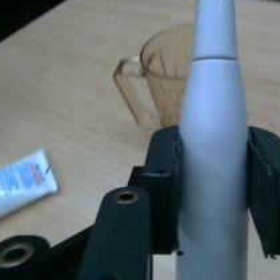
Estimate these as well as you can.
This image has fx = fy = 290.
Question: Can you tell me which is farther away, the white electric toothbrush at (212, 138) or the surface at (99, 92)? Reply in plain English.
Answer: Ranking the white electric toothbrush at (212, 138) and the surface at (99, 92) by depth, the farther comes out as the surface at (99, 92).

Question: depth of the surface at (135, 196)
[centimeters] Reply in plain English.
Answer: The z-distance from the camera to the surface at (135, 196) is 7 centimeters.

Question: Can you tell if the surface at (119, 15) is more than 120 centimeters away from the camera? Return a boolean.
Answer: false

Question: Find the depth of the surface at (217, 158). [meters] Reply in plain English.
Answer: Looking through the camera, the surface at (217, 158) is about 0.09 meters away.

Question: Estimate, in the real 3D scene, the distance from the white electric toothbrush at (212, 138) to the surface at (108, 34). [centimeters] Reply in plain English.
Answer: The distance separating the white electric toothbrush at (212, 138) and the surface at (108, 34) is roughly 44 centimeters.

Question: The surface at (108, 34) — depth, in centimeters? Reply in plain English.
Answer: From the lens, the surface at (108, 34) is about 48 centimeters away.

